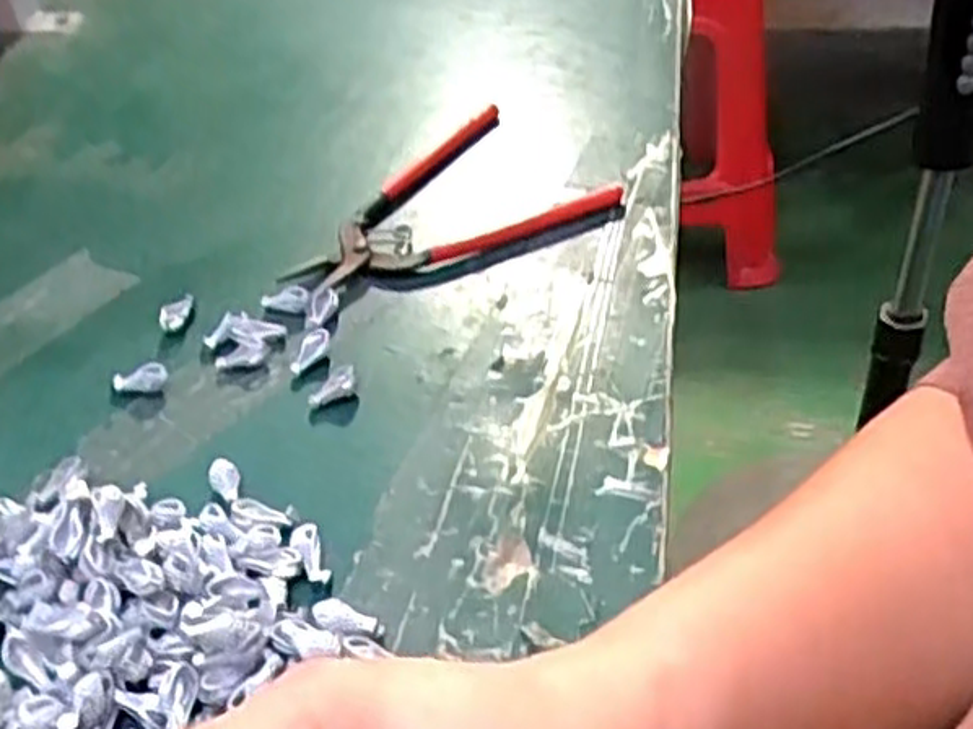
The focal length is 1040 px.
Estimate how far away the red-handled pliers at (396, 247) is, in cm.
48.1
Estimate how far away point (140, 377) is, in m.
0.402
